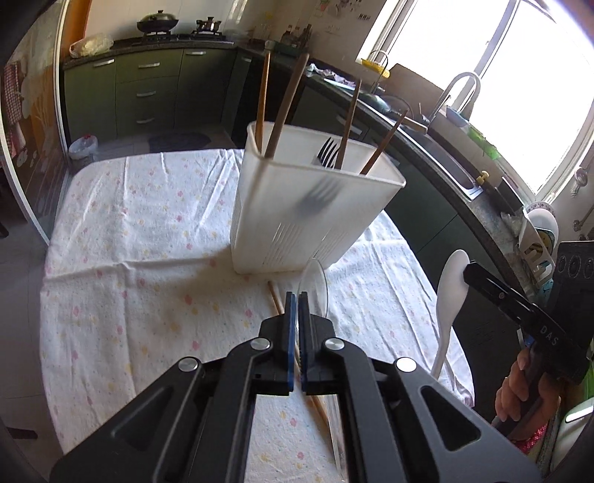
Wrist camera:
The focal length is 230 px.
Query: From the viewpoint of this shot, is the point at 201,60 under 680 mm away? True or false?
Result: False
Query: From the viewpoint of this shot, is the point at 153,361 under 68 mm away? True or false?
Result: False
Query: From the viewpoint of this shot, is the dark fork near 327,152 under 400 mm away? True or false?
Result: True
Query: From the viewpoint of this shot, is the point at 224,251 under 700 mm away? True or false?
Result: True
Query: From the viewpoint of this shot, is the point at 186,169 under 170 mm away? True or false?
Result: False
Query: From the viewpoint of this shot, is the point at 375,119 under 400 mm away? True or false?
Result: False
